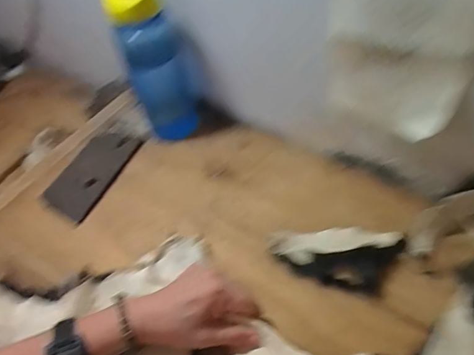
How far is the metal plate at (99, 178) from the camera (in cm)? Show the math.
Endpoints: (129, 135), (64, 217)
True size: about 15.7 cm
Apparent size = sqrt((129 - 64)^2 + (217 - 135)^2) = 105 px
Focal length: about 380 px
Distance from the camera = focal length * true size / apparent size = 380 * 15.7 / 105 = 56.8 cm
